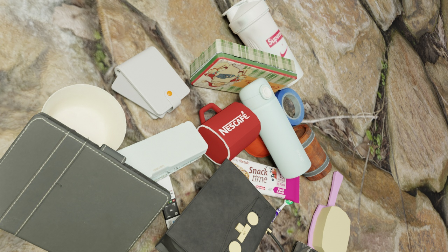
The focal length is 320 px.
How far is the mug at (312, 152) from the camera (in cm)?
74.8
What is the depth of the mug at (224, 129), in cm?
62.1
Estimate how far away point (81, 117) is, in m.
0.449
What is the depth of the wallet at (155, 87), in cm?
57.3
